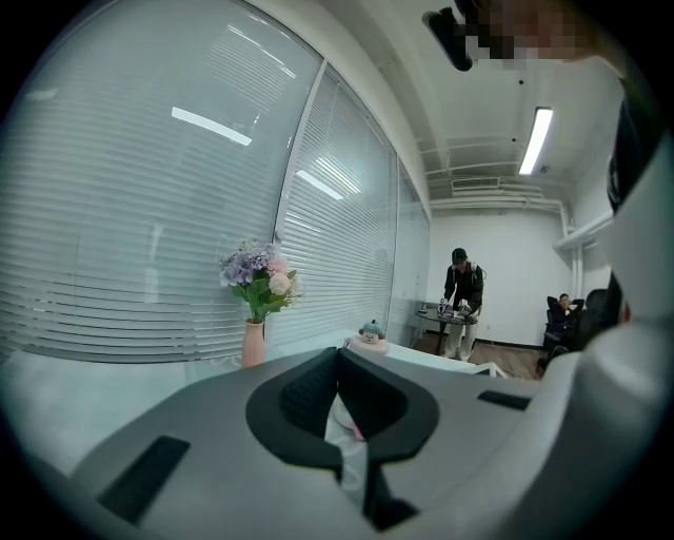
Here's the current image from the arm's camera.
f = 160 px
* **point (x=443, y=135) compared to point (x=288, y=227), nearer:** point (x=288, y=227)
* **point (x=431, y=192) distance to camera:** 285.4 cm
* **depth at point (x=245, y=173):** 40.5 cm
* **point (x=237, y=185) to point (x=260, y=238) straight line:** 17.8 cm
